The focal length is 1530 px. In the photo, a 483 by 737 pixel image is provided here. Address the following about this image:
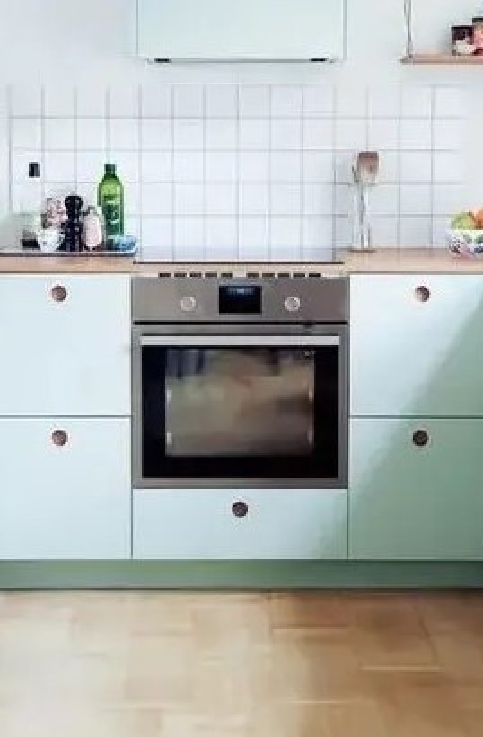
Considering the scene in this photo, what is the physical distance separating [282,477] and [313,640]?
0.51 metres

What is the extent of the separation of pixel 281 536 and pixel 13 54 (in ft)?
5.35

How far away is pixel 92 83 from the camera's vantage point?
4524mm

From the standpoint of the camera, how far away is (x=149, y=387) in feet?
13.2

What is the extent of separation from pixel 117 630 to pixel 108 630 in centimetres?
2

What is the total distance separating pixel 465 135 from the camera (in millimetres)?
4575

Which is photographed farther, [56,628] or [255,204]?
[255,204]

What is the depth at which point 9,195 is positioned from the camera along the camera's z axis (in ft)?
15.0

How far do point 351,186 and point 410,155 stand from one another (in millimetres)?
200

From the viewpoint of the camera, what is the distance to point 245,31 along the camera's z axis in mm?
4140

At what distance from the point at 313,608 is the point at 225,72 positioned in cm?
161

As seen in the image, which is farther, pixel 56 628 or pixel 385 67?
pixel 385 67

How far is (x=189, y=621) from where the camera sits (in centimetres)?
388

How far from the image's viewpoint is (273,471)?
407 centimetres

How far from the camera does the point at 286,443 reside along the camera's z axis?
4.08 meters

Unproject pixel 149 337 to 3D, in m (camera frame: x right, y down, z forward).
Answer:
(-0.24, -0.08, 4.00)

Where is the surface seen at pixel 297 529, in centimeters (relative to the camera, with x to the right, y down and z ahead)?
(15, 43, 410)

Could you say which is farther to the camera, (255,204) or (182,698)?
(255,204)

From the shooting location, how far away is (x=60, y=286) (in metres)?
4.00

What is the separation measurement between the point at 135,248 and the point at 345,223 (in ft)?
2.16

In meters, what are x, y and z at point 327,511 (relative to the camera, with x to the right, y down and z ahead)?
(0.23, 0.38, 4.09)
